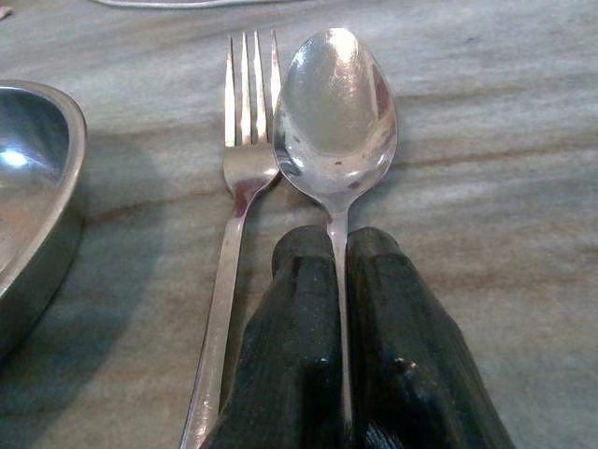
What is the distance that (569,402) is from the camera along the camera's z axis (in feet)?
0.238

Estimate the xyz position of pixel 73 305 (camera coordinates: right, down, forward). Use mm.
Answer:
(-64, 24, 106)

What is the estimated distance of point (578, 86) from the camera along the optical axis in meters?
0.131

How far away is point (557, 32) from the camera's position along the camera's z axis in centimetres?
15.4

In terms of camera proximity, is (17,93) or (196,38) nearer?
(17,93)

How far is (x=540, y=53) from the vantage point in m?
0.147

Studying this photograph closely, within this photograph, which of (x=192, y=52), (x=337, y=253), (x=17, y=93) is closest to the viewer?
(x=337, y=253)

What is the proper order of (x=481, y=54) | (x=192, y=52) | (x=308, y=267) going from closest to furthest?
(x=308, y=267), (x=481, y=54), (x=192, y=52)

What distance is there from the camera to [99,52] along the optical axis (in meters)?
0.219

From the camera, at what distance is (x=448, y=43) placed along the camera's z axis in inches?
6.39

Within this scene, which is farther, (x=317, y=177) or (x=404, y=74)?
(x=404, y=74)

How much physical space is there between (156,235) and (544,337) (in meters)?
0.106

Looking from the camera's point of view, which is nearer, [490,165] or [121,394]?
[121,394]

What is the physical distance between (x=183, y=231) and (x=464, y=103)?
107mm

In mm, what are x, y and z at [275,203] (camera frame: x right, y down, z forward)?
(-7, -5, 118)

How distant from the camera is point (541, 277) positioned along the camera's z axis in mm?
90

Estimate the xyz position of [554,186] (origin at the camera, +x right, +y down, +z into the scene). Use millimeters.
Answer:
(72, -9, 106)

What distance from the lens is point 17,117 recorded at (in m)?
0.137

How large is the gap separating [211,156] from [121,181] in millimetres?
34

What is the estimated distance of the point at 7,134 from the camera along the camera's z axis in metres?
0.141

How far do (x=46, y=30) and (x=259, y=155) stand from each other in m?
0.234

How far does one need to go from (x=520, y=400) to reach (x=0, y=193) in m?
0.172

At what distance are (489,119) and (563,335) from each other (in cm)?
7.5
